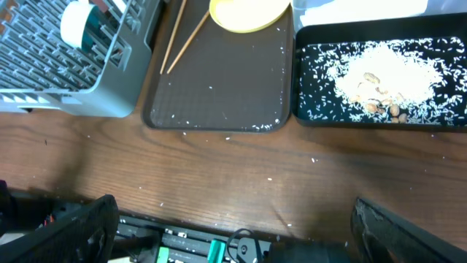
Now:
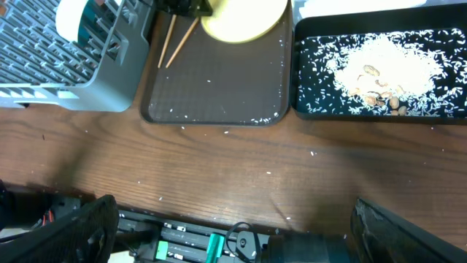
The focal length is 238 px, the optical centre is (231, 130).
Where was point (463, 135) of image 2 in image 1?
[464, 143]
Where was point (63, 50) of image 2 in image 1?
[67, 56]
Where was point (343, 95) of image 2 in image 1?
[343, 102]
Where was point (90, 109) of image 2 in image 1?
[92, 115]
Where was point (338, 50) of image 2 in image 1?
[338, 58]
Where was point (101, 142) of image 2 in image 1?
[103, 148]
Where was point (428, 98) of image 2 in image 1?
[428, 106]
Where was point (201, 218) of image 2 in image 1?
[202, 224]
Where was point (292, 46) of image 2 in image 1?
[293, 54]
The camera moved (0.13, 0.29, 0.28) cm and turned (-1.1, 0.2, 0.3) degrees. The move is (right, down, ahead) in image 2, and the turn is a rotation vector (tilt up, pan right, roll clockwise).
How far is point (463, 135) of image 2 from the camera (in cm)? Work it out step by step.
Match in image 1: (464, 143)
Lens distortion: small
Without the rotation = (464, 143) rotated by (1.1, -0.2, -0.3) degrees = (462, 137)
Shift in y = 137 − 135 = 2 px, too small to triangulate
Estimated depth ≈ 31.9 cm
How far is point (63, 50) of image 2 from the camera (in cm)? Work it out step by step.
Match in image 1: (67, 56)
Lens distortion: small
Without the rotation = (67, 56) rotated by (1.1, -0.2, -0.3) degrees = (64, 52)
Shift in y = 52 − 50 = 2 px, too small to triangulate
Estimated depth ≈ 56.3 cm
